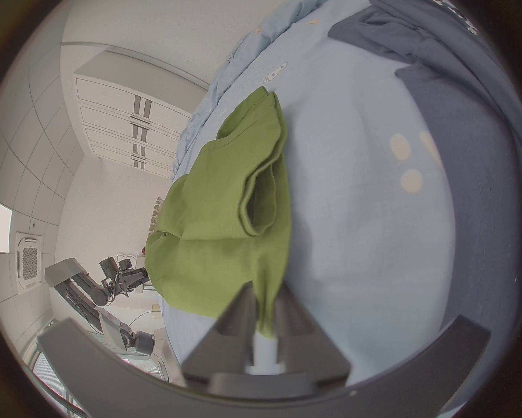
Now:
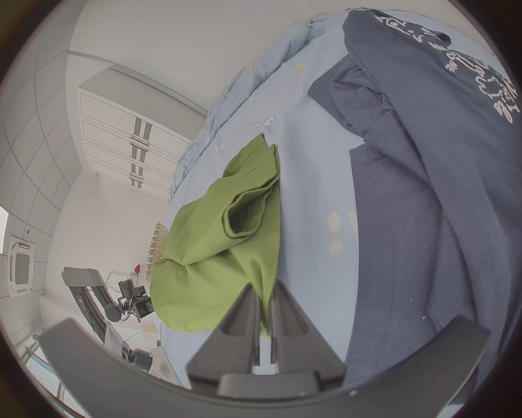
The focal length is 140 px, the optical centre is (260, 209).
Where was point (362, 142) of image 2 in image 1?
[408, 64]
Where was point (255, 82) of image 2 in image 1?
[262, 43]
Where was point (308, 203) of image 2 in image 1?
[353, 126]
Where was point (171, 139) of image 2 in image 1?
[172, 115]
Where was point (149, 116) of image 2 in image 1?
[148, 92]
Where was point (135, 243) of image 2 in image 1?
[141, 224]
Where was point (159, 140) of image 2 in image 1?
[160, 116]
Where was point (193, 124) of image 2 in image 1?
[195, 99]
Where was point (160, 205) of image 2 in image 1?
[164, 185]
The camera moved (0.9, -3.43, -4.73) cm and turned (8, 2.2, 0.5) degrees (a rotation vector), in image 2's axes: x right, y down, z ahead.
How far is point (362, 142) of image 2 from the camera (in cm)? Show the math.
In image 1: (408, 64)
Lens distortion: too large to triangulate
Estimated depth ≈ 9.9 cm
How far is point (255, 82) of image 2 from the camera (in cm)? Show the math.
In image 1: (262, 43)
Lens distortion: too large to triangulate
Estimated depth ≈ 41.3 cm
